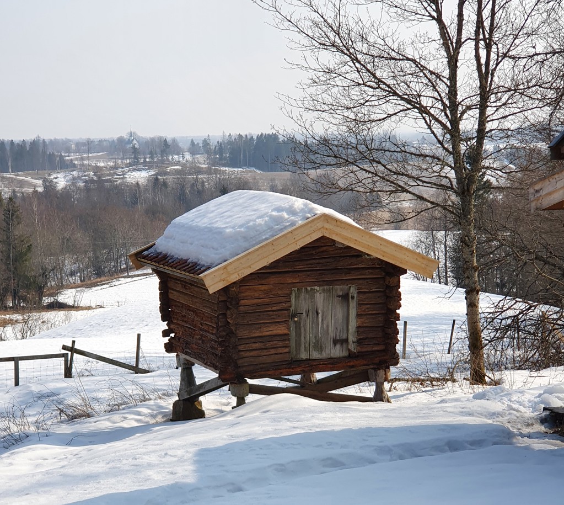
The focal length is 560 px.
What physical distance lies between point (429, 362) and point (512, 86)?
893 cm

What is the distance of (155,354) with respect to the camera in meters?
20.3

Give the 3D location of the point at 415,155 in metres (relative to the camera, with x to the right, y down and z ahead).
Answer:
(2.60, -1.88, 10.89)

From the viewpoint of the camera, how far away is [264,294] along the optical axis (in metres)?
8.42

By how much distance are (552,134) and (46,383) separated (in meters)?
13.2

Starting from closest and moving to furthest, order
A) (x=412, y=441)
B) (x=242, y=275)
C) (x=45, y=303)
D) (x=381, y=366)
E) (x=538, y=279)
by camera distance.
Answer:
(x=412, y=441) → (x=242, y=275) → (x=381, y=366) → (x=538, y=279) → (x=45, y=303)

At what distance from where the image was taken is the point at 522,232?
17.8 m

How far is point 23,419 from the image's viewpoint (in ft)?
36.8

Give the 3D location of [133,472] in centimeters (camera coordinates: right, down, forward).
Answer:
(-145, 215, 548)

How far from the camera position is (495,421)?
22.7ft

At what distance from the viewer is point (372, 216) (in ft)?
38.7

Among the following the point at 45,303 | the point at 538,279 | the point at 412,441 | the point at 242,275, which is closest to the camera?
the point at 412,441

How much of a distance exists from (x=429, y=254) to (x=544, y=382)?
2219 inches

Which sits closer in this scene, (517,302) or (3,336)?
(517,302)

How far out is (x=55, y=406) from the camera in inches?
480

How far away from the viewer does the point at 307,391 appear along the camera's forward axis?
9.66 m

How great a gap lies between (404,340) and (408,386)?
7850 millimetres

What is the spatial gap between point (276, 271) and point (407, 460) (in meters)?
3.59

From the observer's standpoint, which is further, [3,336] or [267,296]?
[3,336]

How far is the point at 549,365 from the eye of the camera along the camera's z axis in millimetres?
11141

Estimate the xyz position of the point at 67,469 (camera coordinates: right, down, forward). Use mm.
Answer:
(-2358, 2388, 6172)

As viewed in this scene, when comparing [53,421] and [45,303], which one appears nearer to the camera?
[53,421]

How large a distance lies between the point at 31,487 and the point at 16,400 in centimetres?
853
